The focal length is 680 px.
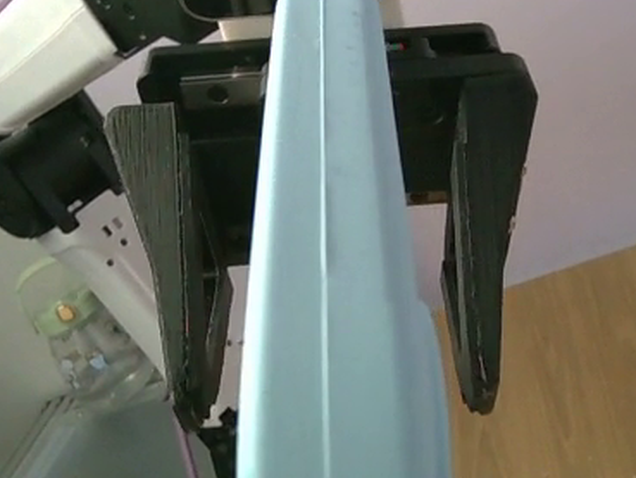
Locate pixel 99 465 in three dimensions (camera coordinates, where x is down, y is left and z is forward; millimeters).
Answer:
(294, 284, 878)

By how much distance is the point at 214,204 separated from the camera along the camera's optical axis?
0.177 m

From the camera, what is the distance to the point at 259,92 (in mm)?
174

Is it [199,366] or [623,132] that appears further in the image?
[623,132]

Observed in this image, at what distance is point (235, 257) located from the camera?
184mm

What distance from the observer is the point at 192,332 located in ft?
0.477

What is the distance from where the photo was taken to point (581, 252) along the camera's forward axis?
0.776 m

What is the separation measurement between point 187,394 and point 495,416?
20.31 inches

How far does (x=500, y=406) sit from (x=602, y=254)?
10.53 inches

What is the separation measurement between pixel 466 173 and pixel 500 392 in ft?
1.674

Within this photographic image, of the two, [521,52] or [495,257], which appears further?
[521,52]

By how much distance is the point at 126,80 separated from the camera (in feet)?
2.525

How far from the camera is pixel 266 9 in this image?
0.527ft

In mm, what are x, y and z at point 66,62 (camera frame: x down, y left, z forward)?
(-96, 137, 373)

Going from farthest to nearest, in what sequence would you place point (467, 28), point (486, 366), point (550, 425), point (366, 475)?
1. point (550, 425)
2. point (467, 28)
3. point (486, 366)
4. point (366, 475)

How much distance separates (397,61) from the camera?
178 millimetres

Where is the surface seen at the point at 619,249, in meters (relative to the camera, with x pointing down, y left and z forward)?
(0.012, -0.349, 0.767)

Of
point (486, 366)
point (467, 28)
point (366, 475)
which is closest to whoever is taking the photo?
point (366, 475)

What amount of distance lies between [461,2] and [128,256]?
0.412 meters

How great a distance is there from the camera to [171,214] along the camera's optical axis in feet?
0.511

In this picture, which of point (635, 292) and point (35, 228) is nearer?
point (35, 228)

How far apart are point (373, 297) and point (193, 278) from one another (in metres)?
0.096
